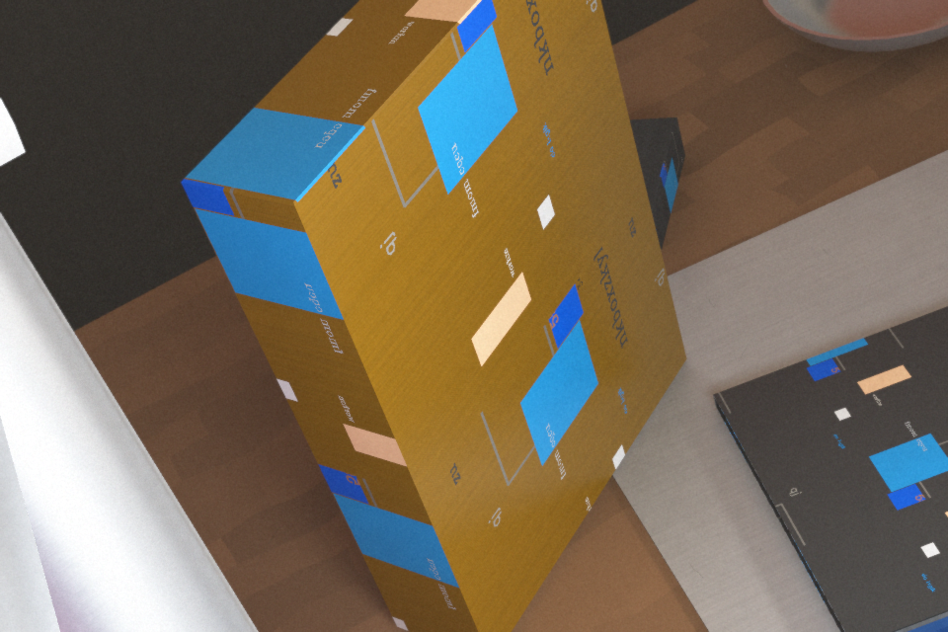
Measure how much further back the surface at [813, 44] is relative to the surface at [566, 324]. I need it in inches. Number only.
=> 11.3
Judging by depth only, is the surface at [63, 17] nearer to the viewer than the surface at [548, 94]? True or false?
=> false
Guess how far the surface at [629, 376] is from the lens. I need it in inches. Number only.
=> 29.8
